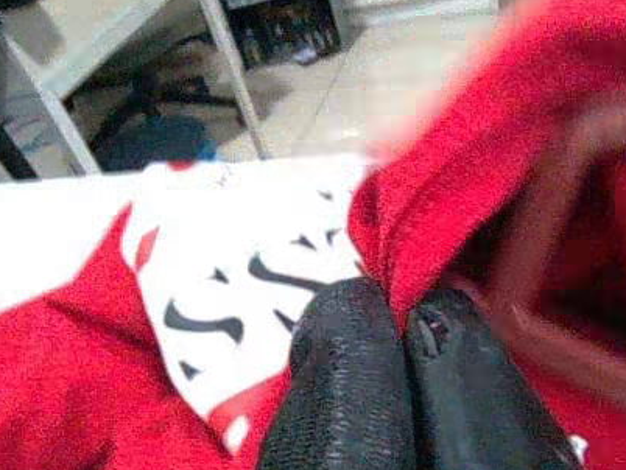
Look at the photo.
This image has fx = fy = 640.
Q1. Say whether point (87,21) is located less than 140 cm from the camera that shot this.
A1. Yes

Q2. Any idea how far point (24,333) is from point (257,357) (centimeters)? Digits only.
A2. 11.6

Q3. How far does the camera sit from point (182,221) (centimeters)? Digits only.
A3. 19.1

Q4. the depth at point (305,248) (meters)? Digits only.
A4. 0.175

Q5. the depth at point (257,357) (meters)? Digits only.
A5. 0.151

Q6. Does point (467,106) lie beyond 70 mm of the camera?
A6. Yes

